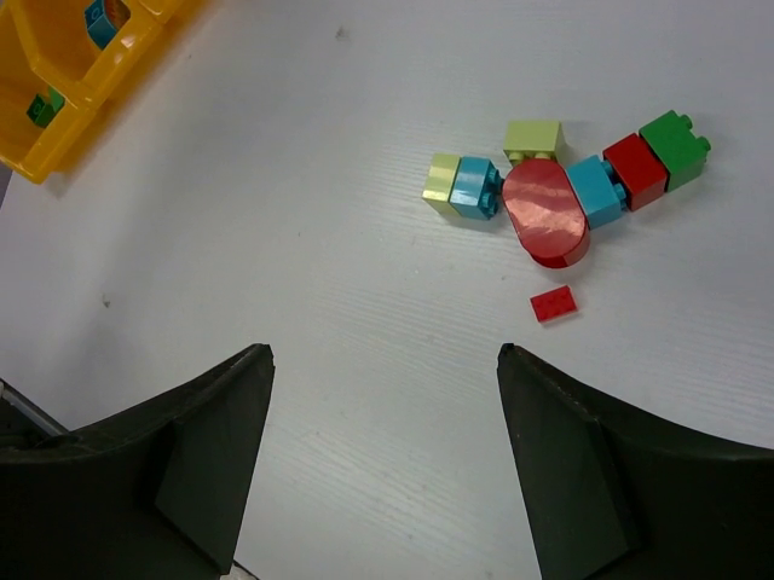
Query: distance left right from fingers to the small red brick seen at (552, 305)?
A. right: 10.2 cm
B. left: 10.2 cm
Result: A
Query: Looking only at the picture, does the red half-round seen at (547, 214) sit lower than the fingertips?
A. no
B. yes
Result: A
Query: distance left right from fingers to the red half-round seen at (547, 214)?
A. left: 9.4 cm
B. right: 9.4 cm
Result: B
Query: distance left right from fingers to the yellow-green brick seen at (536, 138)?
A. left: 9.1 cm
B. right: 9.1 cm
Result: B
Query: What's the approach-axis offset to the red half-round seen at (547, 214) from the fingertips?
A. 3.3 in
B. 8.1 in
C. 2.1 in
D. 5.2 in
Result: D
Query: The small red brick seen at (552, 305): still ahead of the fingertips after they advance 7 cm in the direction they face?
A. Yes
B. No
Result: A
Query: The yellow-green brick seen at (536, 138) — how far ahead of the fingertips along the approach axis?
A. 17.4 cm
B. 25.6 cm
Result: A
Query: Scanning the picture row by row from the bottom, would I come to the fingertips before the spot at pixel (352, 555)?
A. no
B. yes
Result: A
